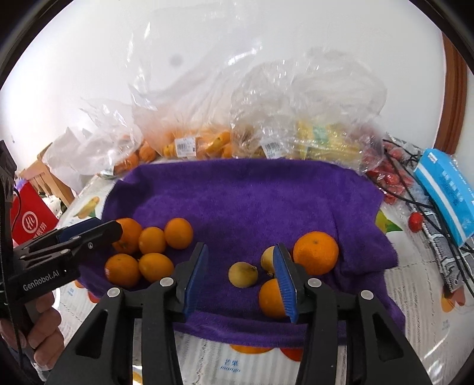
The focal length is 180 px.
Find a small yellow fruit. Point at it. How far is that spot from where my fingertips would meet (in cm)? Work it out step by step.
Where the fingertips would meet: pixel (242, 251), depth ≈ 12.9 cm
Small yellow fruit: pixel (243, 274), depth ≈ 14.8 cm
Forward = object depth - fingertip depth = 14.8 - 12.9 = 1.9 cm
Right of the fingertips ≈ 0.1 cm
Down from the fingertips ≈ 2.6 cm
Straight-line distance = √(forward² + right² + down²) = √(1.9² + 0.1² + 2.6²) = 3.2 cm
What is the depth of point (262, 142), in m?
0.260
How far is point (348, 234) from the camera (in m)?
0.162
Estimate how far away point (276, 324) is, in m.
0.103
